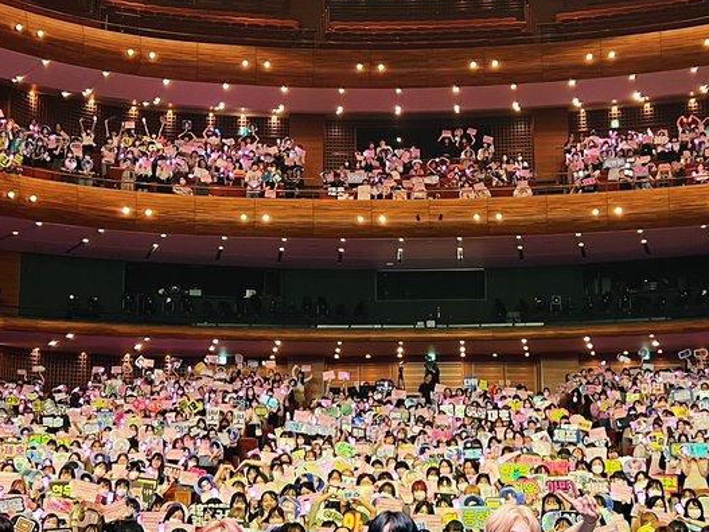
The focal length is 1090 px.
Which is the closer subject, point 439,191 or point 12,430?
point 12,430

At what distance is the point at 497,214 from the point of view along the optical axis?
30162mm

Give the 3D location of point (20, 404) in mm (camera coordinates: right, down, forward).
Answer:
(-6808, 2824, 22639)

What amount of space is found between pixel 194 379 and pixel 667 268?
14760mm

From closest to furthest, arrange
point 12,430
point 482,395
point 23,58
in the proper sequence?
point 12,430
point 482,395
point 23,58

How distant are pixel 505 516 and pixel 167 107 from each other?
100 feet

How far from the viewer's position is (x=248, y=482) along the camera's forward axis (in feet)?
46.9

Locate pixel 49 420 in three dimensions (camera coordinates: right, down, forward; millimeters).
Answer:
(-5377, 2722, 19527)

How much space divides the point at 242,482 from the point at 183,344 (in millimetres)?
17346

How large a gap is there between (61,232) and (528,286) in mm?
13887

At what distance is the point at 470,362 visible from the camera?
3279cm

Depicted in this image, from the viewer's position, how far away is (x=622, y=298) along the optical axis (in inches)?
1214

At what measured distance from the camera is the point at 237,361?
30873 mm

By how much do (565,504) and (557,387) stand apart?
831 inches

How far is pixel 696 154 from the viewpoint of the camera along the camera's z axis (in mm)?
30305

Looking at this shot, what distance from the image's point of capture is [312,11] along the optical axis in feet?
119

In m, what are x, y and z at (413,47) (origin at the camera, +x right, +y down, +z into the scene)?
(1.75, -6.42, 31.95)

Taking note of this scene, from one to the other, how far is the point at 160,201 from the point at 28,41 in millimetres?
5389

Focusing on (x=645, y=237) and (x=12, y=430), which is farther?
(x=645, y=237)

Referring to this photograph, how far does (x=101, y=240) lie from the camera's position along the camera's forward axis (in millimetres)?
30999

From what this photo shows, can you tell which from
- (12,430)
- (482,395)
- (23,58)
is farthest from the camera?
(23,58)

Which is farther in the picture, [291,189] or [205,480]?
[291,189]

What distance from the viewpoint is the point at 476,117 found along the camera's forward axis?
34704 millimetres
